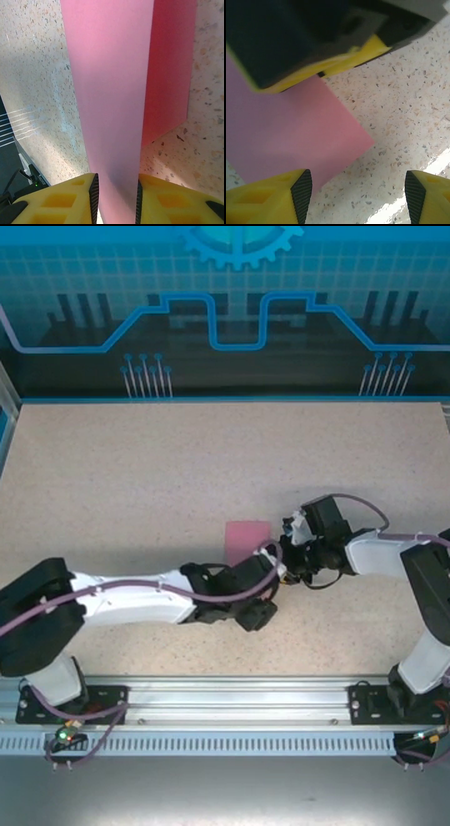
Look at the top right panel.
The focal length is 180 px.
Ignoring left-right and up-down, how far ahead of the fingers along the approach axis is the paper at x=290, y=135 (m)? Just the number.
0.045
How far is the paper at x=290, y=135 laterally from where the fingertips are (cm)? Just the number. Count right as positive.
-5.1
